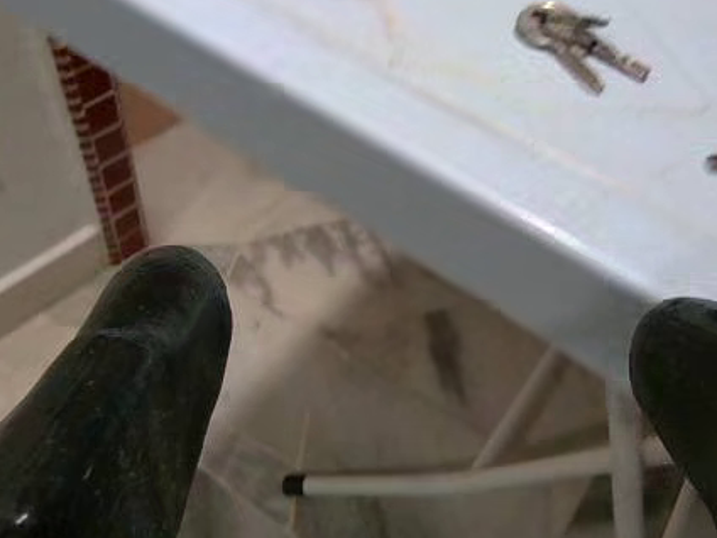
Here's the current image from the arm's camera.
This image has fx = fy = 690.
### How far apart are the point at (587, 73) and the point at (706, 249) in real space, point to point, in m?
Approx. 0.081 meters

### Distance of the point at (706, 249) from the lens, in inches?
Approx. 7.6 inches

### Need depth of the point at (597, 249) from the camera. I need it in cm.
Approx. 18.8 centimeters

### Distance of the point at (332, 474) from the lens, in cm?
Approx. 84.3 centimeters

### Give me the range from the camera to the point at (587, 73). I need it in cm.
Approx. 23.9 centimeters

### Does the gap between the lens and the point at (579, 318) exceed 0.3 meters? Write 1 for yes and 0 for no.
0

